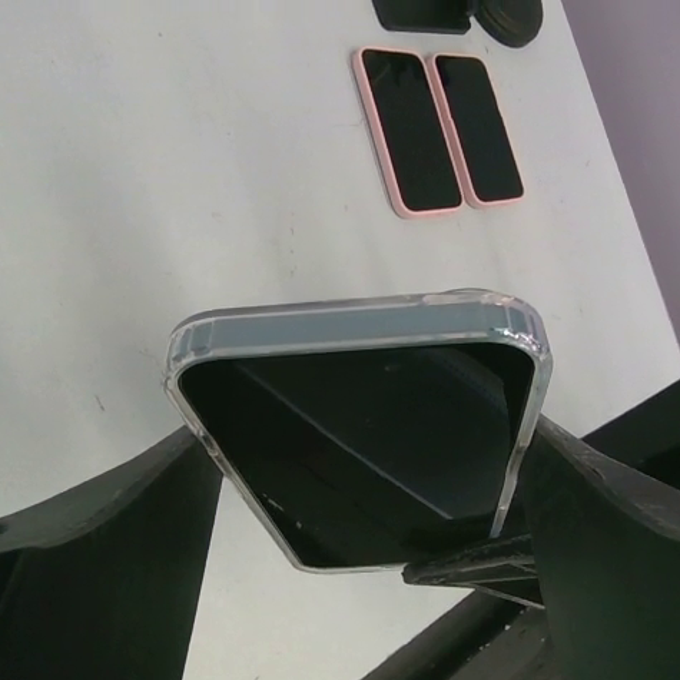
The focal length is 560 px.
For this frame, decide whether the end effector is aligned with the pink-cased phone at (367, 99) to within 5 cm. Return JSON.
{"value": false}

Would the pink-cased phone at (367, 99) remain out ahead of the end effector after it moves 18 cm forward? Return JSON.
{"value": true}

